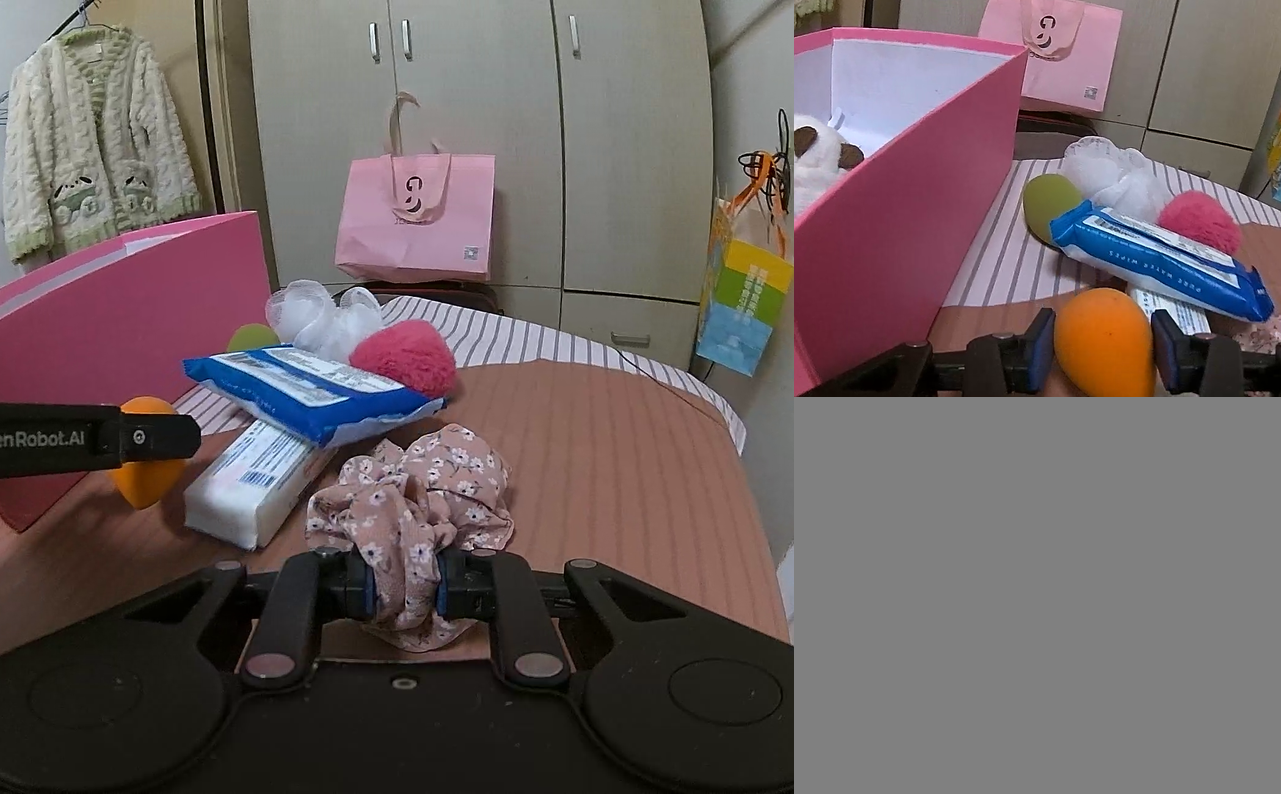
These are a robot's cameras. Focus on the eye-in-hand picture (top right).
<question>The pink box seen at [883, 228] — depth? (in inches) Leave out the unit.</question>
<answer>4.7</answer>
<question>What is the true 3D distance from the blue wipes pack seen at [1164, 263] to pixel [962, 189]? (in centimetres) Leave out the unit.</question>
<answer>11.2</answer>
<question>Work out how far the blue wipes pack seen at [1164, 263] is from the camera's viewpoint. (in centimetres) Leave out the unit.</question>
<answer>19.3</answer>
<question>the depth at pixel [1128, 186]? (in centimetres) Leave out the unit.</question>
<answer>28.1</answer>
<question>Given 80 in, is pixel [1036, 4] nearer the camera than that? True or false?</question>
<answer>True</answer>
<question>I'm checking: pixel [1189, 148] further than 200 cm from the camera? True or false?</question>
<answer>False</answer>
